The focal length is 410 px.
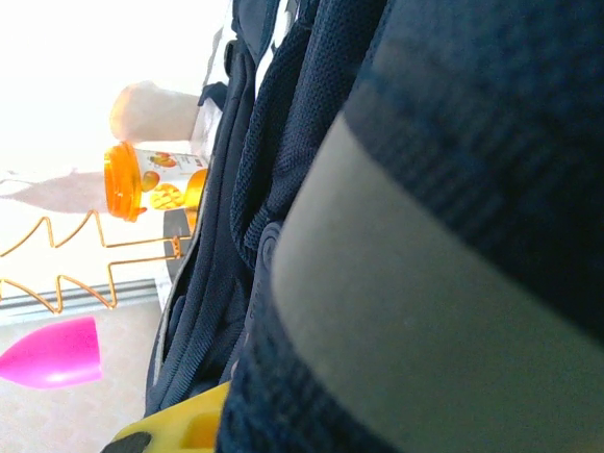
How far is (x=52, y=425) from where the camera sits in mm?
680

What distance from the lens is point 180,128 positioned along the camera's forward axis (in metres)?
0.548

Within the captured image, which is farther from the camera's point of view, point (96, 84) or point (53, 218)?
point (53, 218)

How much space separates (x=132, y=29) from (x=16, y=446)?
0.670 m

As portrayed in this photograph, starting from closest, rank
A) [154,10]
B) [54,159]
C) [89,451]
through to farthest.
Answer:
[154,10] → [54,159] → [89,451]

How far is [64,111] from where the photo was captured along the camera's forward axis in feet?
1.495

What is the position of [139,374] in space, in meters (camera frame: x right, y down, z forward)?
(-0.318, 0.288, 0.783)

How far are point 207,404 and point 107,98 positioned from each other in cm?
47.9

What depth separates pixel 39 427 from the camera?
0.670 m

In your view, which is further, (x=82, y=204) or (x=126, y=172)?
(x=82, y=204)

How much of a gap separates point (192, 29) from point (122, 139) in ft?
0.569

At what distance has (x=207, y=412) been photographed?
0.230 feet

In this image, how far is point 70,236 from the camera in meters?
0.540

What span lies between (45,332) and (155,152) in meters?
0.261

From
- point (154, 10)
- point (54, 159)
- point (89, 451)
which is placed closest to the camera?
point (154, 10)

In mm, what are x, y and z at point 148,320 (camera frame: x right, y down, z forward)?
(-325, 198, 854)

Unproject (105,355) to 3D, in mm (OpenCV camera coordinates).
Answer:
(-381, 250, 778)

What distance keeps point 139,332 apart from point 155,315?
0.051 metres

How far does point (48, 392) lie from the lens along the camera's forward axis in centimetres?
70.5

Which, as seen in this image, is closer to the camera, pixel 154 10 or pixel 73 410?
pixel 154 10

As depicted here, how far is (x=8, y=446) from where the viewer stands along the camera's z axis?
0.641 m

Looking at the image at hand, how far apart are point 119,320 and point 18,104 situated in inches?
20.53

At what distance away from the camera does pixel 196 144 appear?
544mm
